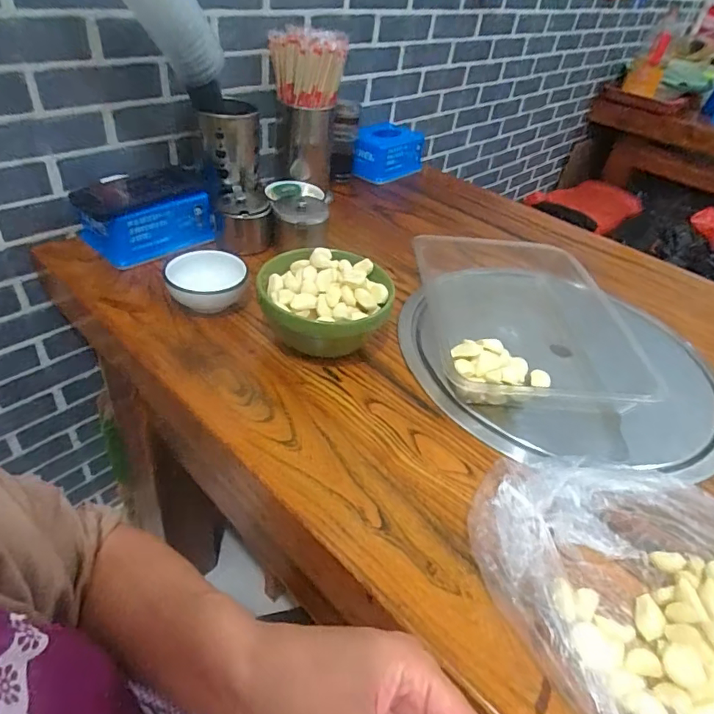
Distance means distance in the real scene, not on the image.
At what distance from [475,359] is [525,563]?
0.686 ft

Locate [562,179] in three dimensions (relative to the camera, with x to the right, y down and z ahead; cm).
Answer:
(89.8, -77.9, 218.9)

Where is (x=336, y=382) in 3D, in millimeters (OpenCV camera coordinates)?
(-23, 28, 539)

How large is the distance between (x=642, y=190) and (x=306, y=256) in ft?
6.760

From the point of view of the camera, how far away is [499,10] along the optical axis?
1224 mm

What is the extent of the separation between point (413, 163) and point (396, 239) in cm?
31.1

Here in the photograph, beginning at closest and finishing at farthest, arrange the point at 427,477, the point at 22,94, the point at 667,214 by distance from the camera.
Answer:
the point at 427,477, the point at 22,94, the point at 667,214

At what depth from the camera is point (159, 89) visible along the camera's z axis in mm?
680

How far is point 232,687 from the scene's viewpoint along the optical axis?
0.743 feet

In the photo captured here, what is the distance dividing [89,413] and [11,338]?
228 mm

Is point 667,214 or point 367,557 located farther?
point 667,214

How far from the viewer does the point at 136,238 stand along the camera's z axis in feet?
2.081

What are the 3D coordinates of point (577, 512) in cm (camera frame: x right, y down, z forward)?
(18.9, 13.4, 43.5)

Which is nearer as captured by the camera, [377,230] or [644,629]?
[644,629]

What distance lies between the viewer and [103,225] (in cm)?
62.2

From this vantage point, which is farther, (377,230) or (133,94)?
(377,230)

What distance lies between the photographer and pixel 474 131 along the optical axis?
1.428 metres

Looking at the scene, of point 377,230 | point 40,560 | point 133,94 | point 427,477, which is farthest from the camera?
point 377,230

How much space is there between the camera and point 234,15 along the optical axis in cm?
69.6

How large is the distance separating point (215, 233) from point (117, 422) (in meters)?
0.449

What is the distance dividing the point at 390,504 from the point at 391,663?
20.8cm

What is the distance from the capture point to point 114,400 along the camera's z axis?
2.924ft

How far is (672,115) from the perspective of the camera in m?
1.975
